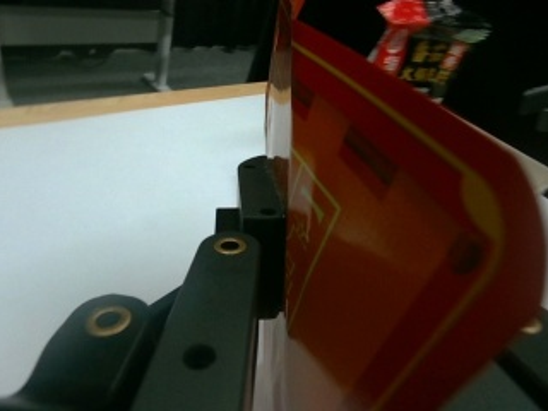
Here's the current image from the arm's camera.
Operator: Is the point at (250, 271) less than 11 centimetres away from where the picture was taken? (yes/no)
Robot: Yes.
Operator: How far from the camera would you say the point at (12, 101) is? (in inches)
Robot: 60.7 inches.
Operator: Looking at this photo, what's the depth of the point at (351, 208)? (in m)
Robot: 0.069 metres.
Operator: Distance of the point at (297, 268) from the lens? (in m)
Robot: 0.081 metres.
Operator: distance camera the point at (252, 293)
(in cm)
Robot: 6.4 centimetres.
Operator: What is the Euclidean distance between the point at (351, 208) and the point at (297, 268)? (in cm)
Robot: 2.0 centimetres.
